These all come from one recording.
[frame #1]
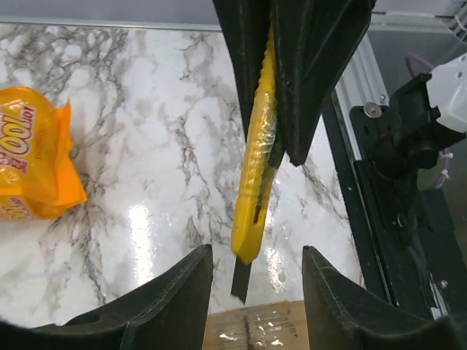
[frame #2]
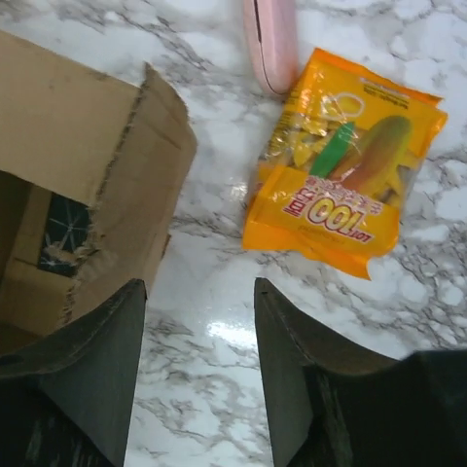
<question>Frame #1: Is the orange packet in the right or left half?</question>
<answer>Left.</answer>
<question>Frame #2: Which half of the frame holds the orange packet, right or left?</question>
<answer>Right.</answer>
